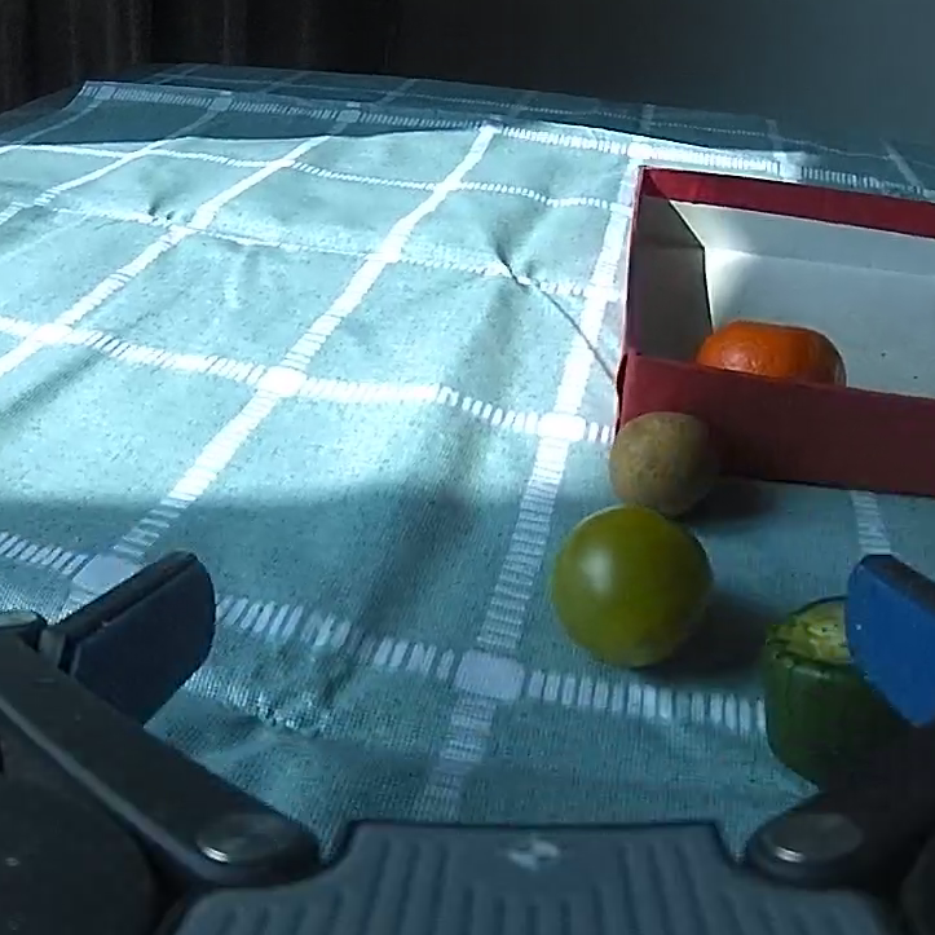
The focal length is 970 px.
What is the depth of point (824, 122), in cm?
121.9
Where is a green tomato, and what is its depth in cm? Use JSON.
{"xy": [634, 589], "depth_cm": 18.8}
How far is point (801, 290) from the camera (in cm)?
38.9
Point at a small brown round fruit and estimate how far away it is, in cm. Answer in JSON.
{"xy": [664, 466], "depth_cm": 23.8}
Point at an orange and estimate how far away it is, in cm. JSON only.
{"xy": [773, 349], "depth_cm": 26.6}
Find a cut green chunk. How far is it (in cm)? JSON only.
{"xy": [819, 692], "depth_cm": 15.6}
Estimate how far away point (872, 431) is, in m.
0.254
